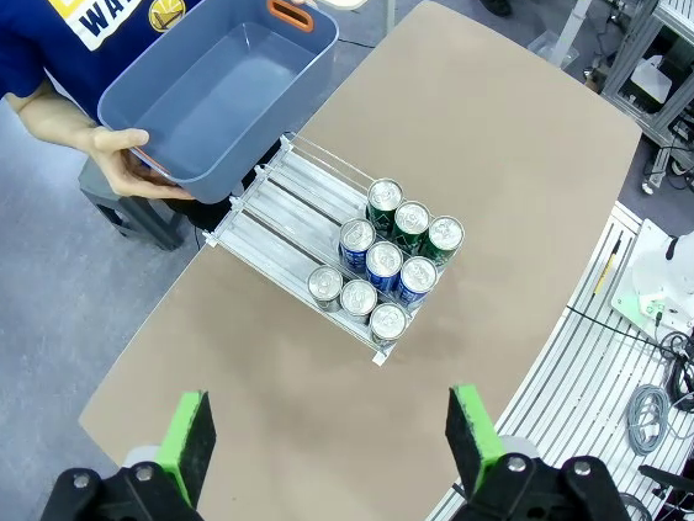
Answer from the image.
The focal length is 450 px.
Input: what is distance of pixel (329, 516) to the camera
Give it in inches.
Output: 26
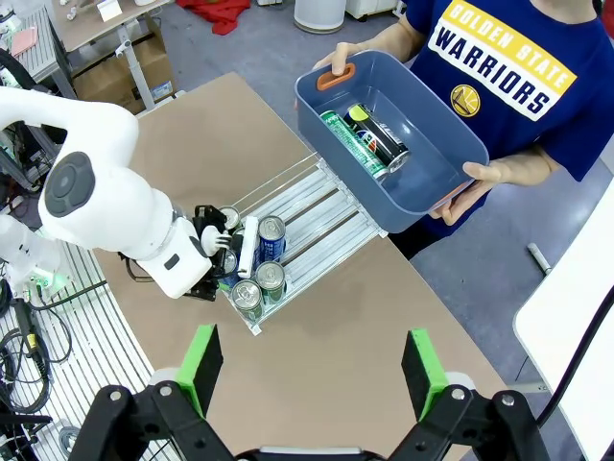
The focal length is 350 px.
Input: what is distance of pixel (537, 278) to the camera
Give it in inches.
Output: 70
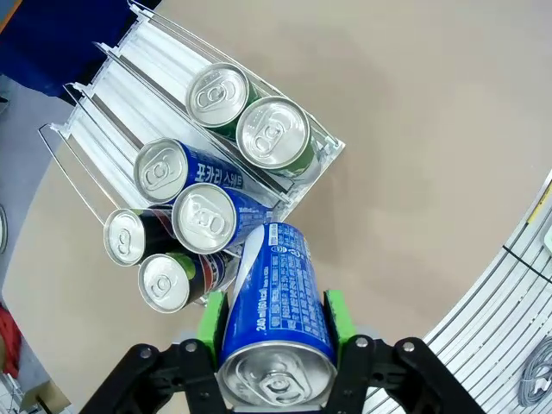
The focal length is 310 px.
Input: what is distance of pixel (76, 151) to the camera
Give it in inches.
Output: 17
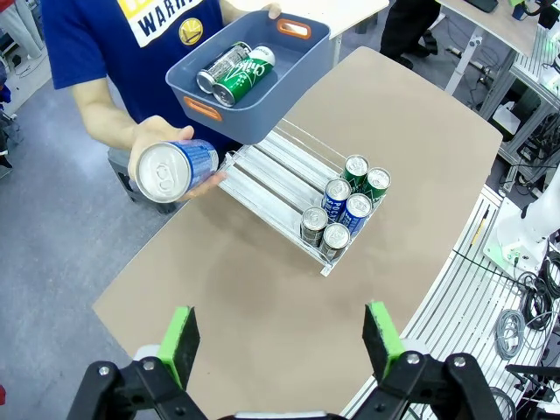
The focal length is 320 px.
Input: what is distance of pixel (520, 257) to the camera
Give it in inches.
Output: 31
